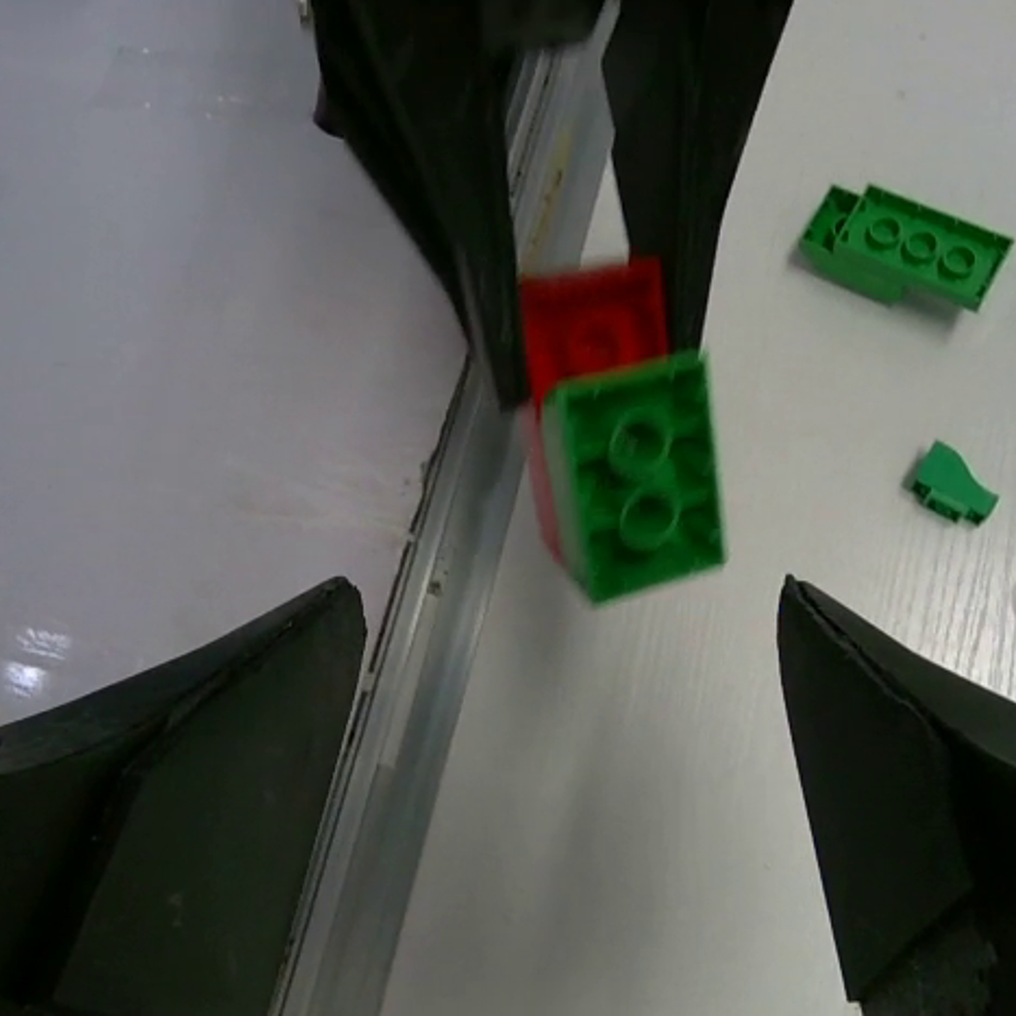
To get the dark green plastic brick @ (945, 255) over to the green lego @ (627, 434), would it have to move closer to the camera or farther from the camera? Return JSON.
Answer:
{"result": "closer"}
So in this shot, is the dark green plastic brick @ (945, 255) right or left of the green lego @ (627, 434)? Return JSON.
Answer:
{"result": "right"}
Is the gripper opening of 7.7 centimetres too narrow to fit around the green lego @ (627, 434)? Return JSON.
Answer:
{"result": false}
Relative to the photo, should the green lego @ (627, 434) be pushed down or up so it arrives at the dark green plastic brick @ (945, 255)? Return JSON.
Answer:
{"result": "up"}
